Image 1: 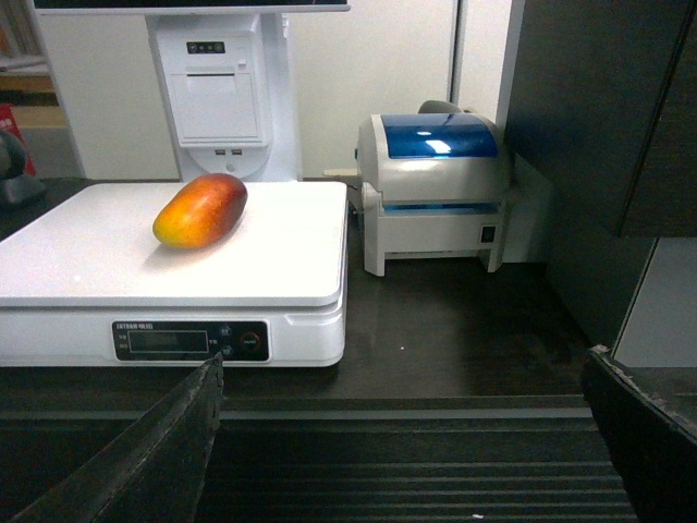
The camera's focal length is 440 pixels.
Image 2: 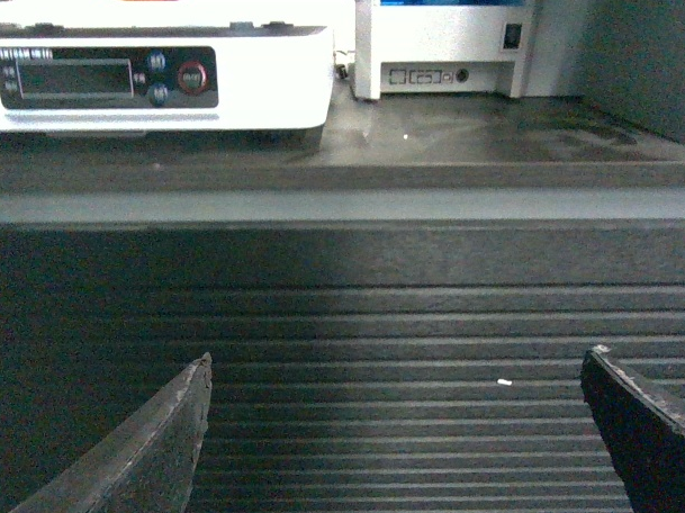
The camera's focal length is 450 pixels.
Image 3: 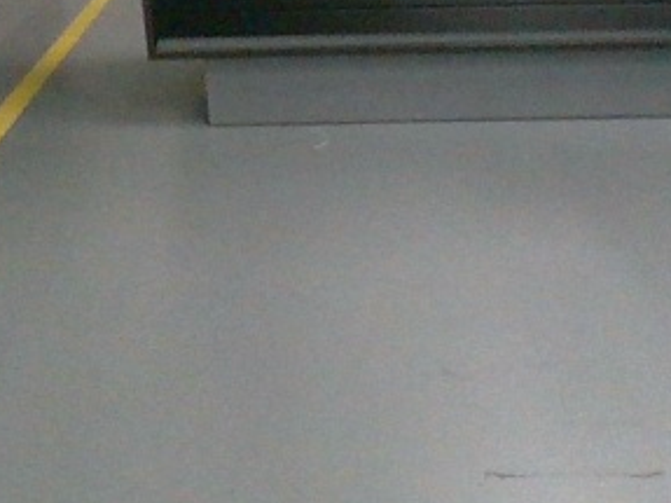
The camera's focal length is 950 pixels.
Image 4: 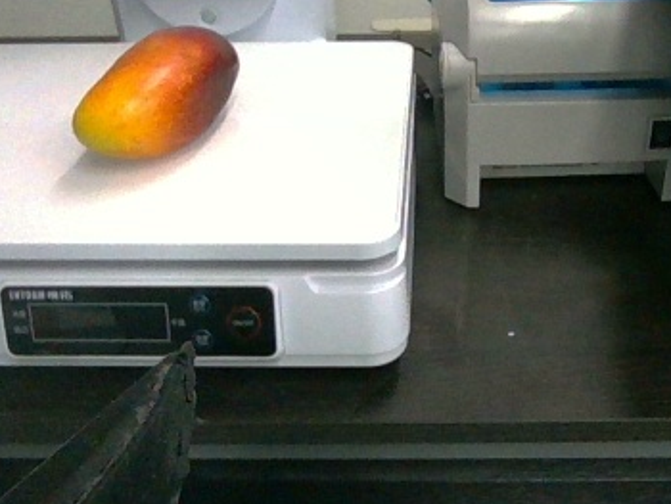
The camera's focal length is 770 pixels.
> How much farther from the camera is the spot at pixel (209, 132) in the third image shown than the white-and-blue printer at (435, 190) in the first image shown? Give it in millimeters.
1342 mm
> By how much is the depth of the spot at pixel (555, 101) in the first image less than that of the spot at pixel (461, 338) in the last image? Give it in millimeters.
64 mm
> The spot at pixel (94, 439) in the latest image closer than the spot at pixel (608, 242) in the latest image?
yes
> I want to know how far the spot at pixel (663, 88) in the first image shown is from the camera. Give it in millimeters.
about 242 mm
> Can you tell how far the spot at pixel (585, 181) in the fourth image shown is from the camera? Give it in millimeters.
about 570 mm
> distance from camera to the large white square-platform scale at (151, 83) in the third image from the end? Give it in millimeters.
about 280 mm
